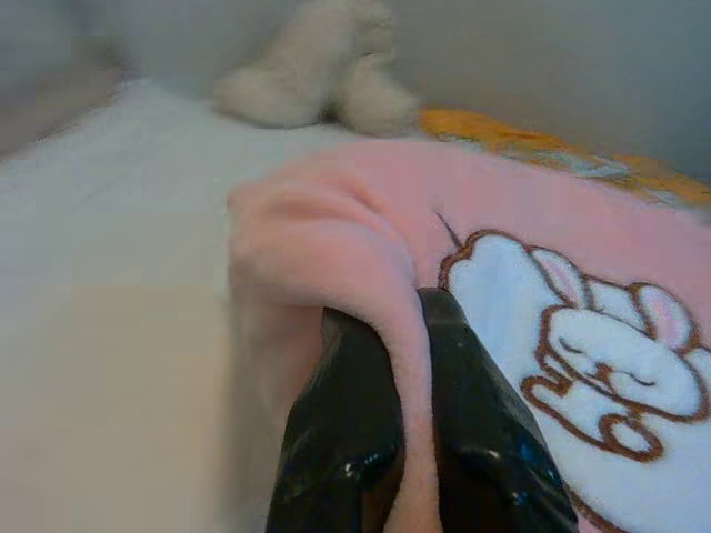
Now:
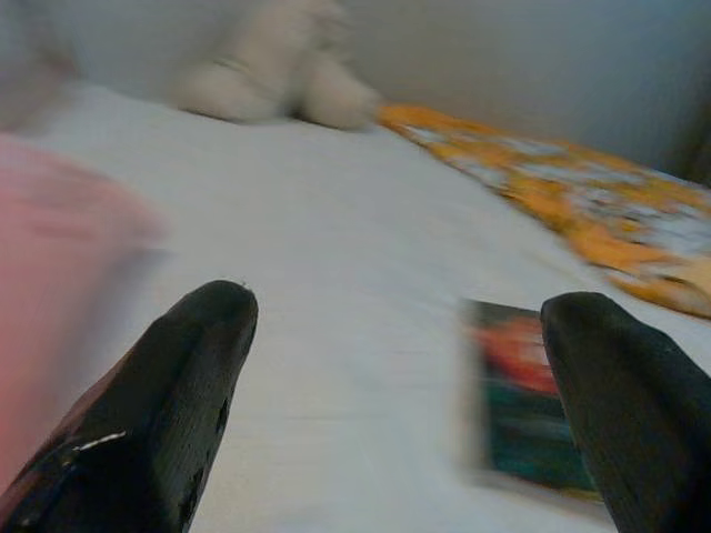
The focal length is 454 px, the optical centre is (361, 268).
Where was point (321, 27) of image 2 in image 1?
[363, 29]
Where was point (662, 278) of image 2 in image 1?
hidden
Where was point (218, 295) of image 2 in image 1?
on the gripper
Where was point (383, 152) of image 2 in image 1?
hidden
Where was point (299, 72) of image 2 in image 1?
[336, 78]
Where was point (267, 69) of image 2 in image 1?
[301, 74]
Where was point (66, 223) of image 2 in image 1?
out of view
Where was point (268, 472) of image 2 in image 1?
out of view
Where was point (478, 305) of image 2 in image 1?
hidden
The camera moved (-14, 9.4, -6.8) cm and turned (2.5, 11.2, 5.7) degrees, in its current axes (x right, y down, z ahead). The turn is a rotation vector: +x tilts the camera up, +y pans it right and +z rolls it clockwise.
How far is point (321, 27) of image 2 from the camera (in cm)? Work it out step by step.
Match in image 1: (363, 29)
Lens distortion: small
Corrected for the turn = (363, 29) rotated by (-2.5, -11.2, -5.7) degrees = (251, 54)
Shift in x = 251 - 321 = -70 px
Pixels from centre = 251 - 361 = -110 px
Depth = (focal length * move right - pixels from centre * move ahead) / shift = (454 * (-14) - (-110) * (-6.8)) / (-70) = (-6356 - 748) / (-70) = -7104 / (-70) = 101.5 cm
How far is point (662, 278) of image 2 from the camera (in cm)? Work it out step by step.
Match in image 1: hidden, so can't triangulate
Estimated depth ~ 55.5 cm
